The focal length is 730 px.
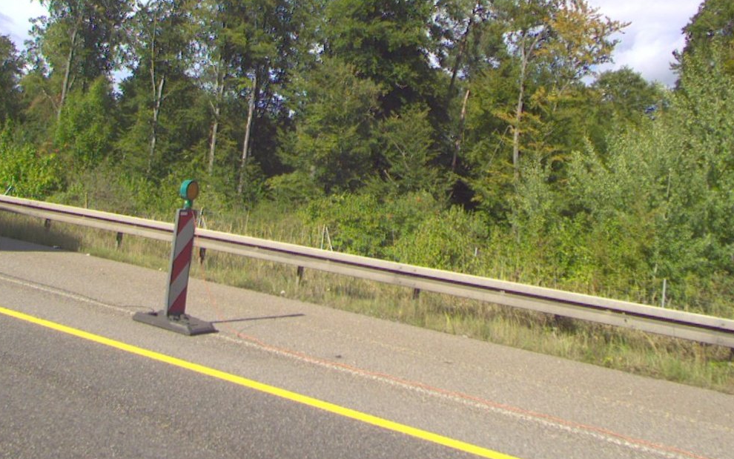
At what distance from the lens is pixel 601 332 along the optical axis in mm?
9853

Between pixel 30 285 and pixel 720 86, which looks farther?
pixel 720 86

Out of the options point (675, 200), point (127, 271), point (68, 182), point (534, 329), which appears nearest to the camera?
point (534, 329)

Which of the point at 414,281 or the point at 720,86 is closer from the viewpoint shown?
the point at 414,281

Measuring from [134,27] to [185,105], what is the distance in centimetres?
990

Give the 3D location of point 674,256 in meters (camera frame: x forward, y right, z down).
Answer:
(23.75, 9.48, 0.77)

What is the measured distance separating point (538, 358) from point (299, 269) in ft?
17.1

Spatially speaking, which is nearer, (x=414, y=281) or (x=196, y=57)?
(x=414, y=281)

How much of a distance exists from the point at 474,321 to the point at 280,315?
8.50 ft

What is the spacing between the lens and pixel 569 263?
75.0ft

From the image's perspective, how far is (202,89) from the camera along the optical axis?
7278 cm

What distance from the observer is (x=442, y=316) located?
1043 cm

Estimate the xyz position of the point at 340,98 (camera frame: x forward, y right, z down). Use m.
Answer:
(43.99, -1.65, -7.67)

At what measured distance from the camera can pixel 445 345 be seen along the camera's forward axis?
8.64 metres

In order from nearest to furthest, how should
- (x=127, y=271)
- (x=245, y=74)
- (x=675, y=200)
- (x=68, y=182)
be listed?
(x=127, y=271), (x=675, y=200), (x=68, y=182), (x=245, y=74)

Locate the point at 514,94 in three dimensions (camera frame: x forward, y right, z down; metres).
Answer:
(55.35, 10.86, -9.72)

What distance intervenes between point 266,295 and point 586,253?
14.9 m

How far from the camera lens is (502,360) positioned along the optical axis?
824 cm

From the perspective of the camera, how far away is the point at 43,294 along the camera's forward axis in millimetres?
8161

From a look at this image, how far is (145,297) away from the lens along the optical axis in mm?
8914

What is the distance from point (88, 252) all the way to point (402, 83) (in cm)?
4828

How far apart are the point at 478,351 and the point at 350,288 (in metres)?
3.63

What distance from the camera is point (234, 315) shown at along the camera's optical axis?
28.1ft
